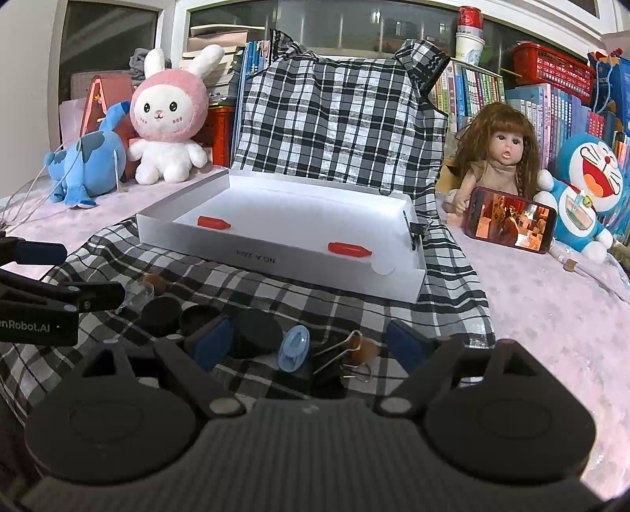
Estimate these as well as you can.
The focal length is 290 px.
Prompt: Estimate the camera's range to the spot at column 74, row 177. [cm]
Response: approx. 38.8 cm

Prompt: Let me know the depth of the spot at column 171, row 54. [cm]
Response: approx. 74.9 cm

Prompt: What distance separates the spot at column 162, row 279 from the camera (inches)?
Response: approx. 9.3 in

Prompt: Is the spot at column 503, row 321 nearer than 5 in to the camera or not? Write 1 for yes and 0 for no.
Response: 0

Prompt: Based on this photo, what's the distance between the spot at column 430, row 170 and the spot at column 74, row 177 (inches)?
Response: approx. 25.7 in

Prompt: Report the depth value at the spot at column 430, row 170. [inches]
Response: approx. 19.4 in

